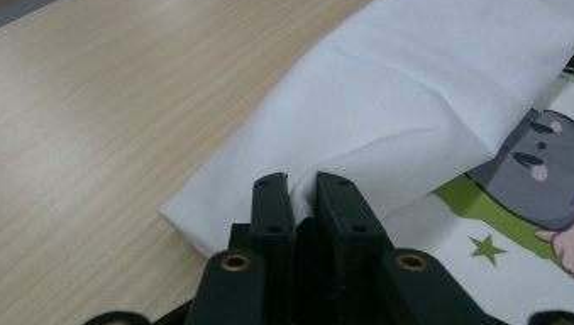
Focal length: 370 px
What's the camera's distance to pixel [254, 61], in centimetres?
25
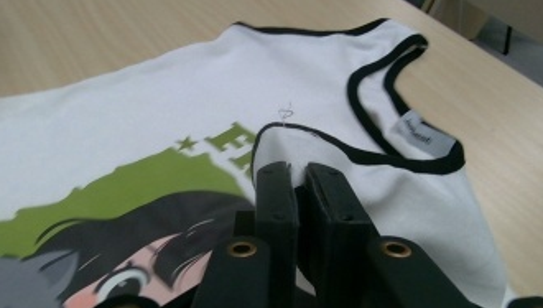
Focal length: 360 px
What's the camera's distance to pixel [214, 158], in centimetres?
19
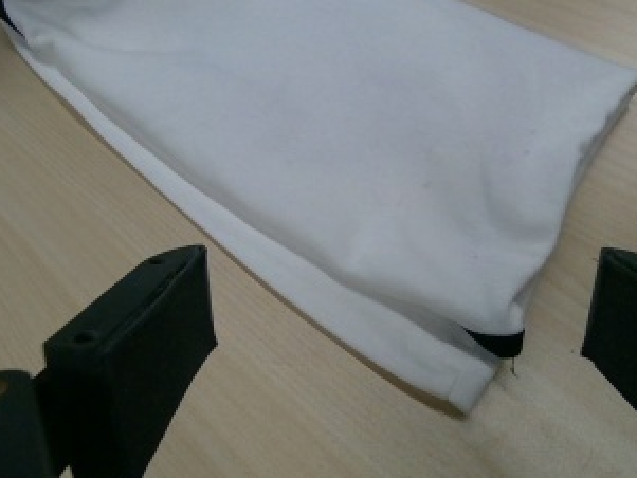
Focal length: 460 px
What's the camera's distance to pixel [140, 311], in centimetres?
7
